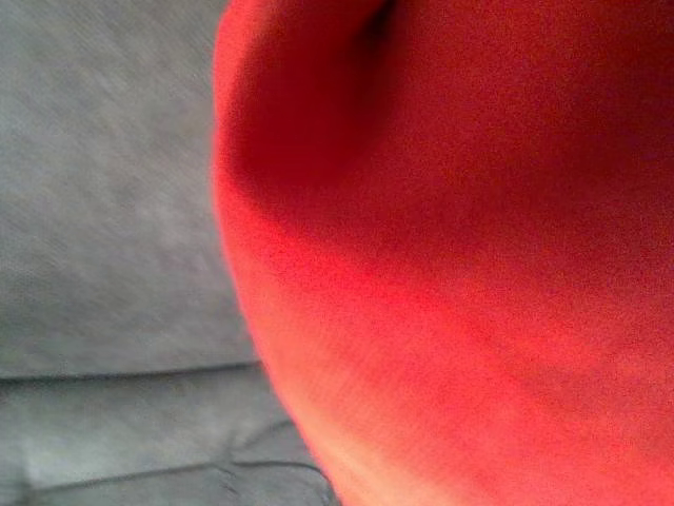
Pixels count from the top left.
> Which would the camera see as farther away: pixel [171, 489] or pixel [629, 74]? Return JSON.
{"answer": "pixel [171, 489]"}
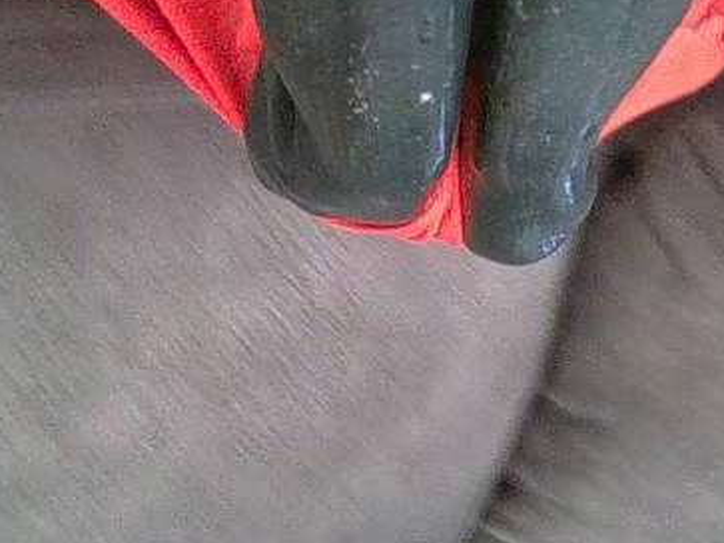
> Which would the camera see as farther away: pixel [689, 120] or pixel [158, 390]? Return JSON.
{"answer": "pixel [689, 120]"}
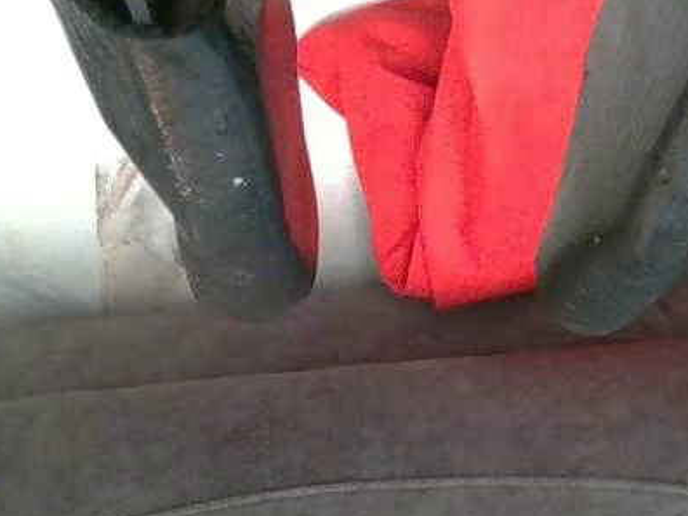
> Which would the camera see as farther away: pixel [664, 103] or pixel [530, 494]? Return JSON.
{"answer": "pixel [530, 494]"}
